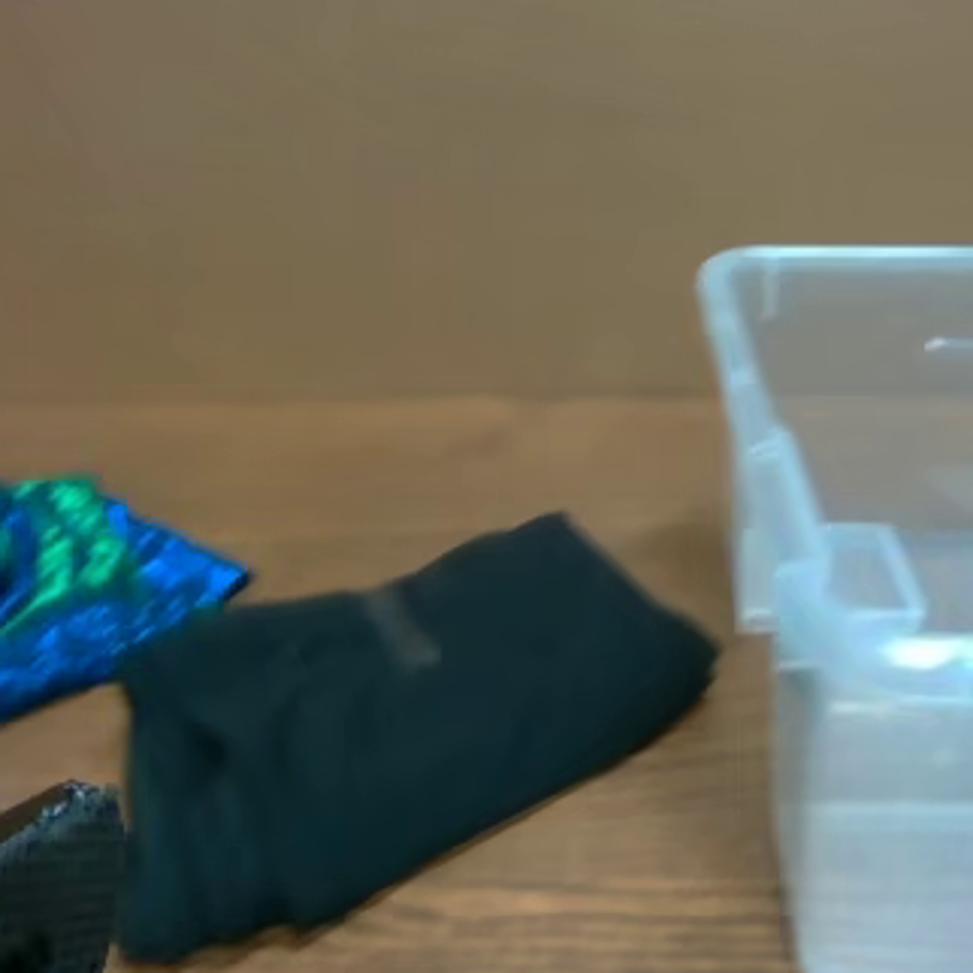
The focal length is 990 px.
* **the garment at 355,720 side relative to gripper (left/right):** left
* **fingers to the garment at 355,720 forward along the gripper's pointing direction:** 18.3 cm
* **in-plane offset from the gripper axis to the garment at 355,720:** left: 7.6 cm, down: 13.3 cm
